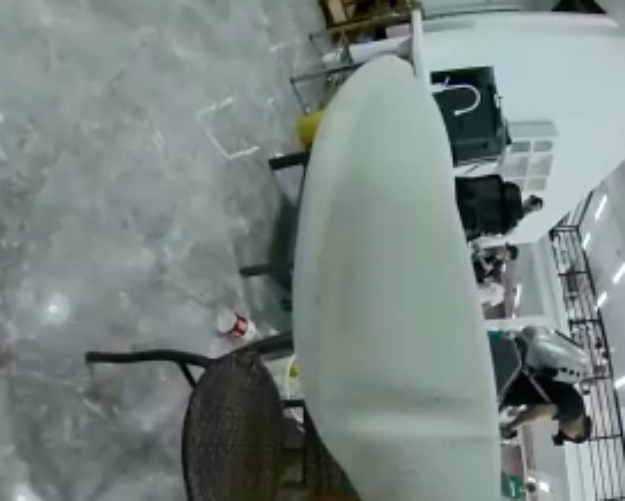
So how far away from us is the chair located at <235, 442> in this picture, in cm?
71 centimeters
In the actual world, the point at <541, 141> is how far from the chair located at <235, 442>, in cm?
427 centimeters
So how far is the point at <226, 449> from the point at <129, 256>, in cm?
64 centimeters
